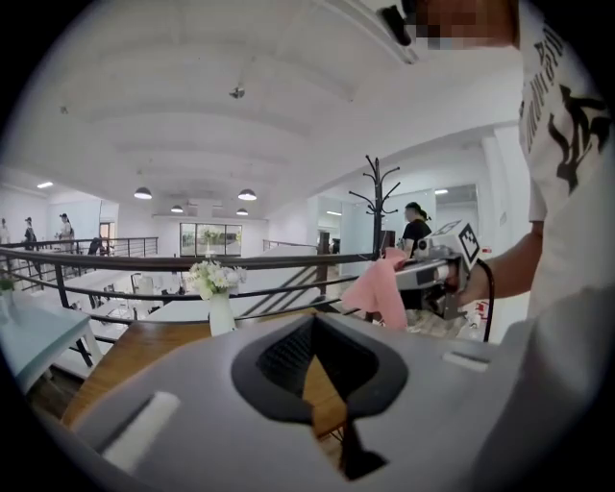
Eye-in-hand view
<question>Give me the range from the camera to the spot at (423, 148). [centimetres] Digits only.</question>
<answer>112.5</answer>
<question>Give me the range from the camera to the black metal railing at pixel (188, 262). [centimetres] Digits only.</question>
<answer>67.4</answer>
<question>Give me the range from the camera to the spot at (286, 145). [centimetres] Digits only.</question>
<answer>344.7</answer>
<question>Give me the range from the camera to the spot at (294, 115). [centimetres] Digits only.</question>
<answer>245.8</answer>
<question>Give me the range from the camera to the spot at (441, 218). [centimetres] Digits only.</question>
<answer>260.7</answer>
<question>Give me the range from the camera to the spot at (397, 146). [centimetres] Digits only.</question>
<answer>131.1</answer>
